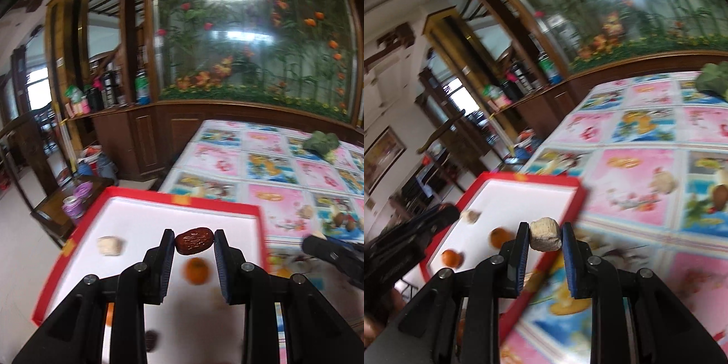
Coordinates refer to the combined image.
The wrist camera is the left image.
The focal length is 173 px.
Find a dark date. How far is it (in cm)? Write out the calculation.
Position in the image: (194, 241)
Edge pixels: (191, 229), (199, 253)
Size in the image = √((199 − 191)² + (253 − 229)²) = 25 px
Physical size ≈ 1.7 cm
Distance = focal length × physical size / size in the image = 173 × 1.7 / 25 = 11.8 cm
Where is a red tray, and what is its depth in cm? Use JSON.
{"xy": [257, 224], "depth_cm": 24.9}
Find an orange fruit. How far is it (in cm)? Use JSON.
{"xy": [196, 270], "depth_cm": 17.3}
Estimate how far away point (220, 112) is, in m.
1.227
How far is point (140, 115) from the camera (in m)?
1.303
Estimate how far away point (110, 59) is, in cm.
128.9
